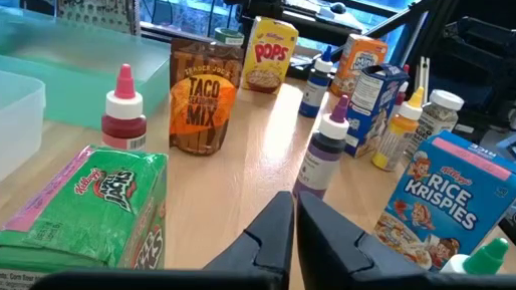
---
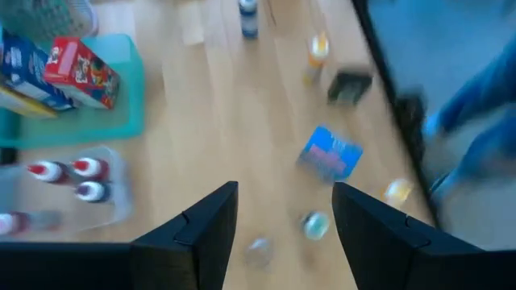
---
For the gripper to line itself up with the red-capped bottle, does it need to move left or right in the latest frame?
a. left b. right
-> a
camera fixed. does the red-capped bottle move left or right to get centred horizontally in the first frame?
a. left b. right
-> b
